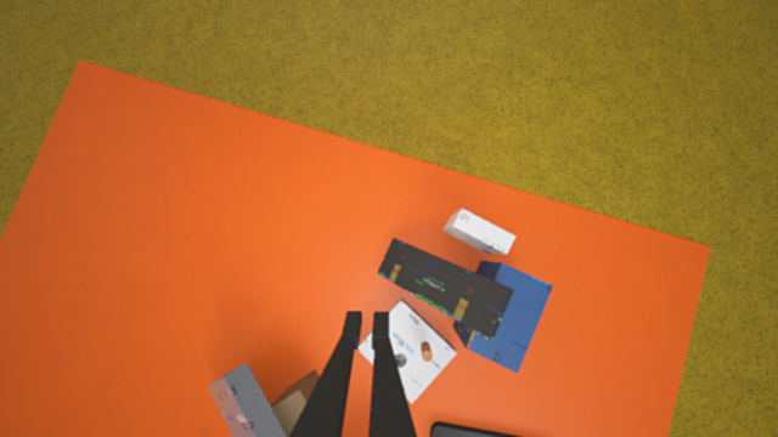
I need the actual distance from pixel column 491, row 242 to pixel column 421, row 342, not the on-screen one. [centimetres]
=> 13.6 centimeters
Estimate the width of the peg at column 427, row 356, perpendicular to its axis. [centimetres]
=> 1.1 centimeters
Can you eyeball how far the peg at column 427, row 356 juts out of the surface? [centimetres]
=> 3.0 centimeters
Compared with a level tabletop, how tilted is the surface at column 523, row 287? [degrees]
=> 0 degrees
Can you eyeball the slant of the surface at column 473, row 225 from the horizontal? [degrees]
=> 0 degrees
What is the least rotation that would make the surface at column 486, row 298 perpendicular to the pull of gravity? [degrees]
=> 39 degrees
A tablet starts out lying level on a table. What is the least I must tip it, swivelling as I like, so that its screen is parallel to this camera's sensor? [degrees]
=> 7 degrees
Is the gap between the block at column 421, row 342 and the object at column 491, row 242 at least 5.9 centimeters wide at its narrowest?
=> Yes
